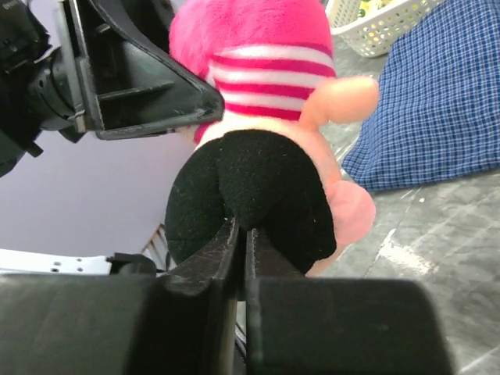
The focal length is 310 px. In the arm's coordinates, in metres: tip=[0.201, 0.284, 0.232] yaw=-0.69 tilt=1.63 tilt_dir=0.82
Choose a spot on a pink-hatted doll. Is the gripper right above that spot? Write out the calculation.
Pink-hatted doll: pixel (261, 168)
Going straight down, the gripper lands at: (245, 223)
Offset right in the picture ≈ 0.026 m
Offset up in the picture ≈ 0.008 m
Picture right, in the arm's axes = (cos(yaw), sin(yaw)) = (cos(-0.69), sin(-0.69)) = (0.771, -0.637)
Picture up, in the arm's axes = (-sin(yaw), cos(yaw)) = (0.637, 0.771)
Move = offset right × picture right + offset up × picture up = 0.026 × (0.771, -0.637) + 0.008 × (0.637, 0.771) = (0.025, -0.010) m
Target = tip + move = (0.201, 0.284) + (0.025, -0.010) = (0.226, 0.274) m
Length of the move = √(0.025² + (-0.010)²) = 0.027 m
Lined up (within 0.02 m)? 0.027 ≥ 0.02, so no
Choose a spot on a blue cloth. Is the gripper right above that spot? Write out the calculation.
Blue cloth: pixel (433, 129)
Going straight down, the gripper lands at: (245, 223)
Offset right in the picture ≈ 0.090 m
Offset up in the picture ≈ 0.179 m
Picture right, in the arm's axes = (cos(yaw), sin(yaw)) = (cos(-0.69), sin(-0.69)) = (0.771, -0.637)
Picture up, in the arm's axes = (-sin(yaw), cos(yaw)) = (0.637, 0.771)
Move = offset right × picture right + offset up × picture up = 0.090 × (0.771, -0.637) + 0.179 × (0.637, 0.771) = (0.183, 0.081) m
Target = tip + move = (0.201, 0.284) + (0.183, 0.081) = (0.384, 0.365) m
Length of the move = √(0.183² + 0.081²) = 0.200 m
Lined up (within 0.02 m)? 0.200 ≥ 0.02, so no
